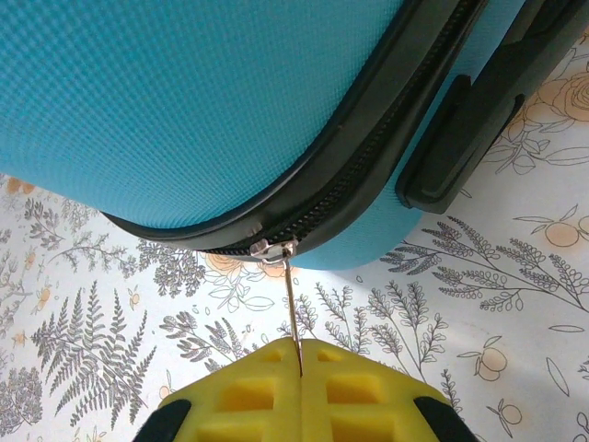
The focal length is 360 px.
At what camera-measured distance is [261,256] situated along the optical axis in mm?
88

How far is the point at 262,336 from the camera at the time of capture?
20.5 cm

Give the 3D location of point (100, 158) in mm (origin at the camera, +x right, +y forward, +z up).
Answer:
(-34, 61, 11)

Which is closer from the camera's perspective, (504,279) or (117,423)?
(504,279)

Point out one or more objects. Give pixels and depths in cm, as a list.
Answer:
- turquoise suitcase [185,102]: 5.6 cm

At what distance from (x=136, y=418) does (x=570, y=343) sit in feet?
0.798

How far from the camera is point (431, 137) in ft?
0.355

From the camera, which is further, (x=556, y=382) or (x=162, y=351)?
(x=162, y=351)

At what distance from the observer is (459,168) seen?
0.346 feet

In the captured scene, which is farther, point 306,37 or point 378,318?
point 378,318

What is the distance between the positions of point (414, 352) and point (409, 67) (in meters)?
0.131

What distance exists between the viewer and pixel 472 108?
0.345 ft

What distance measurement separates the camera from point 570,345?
139 millimetres

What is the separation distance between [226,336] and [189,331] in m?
0.032

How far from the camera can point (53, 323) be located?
306 millimetres

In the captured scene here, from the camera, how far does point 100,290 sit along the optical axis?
28.8cm

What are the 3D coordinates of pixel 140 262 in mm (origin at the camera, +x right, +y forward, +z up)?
(-120, 275, -32)

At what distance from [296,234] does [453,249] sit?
112mm
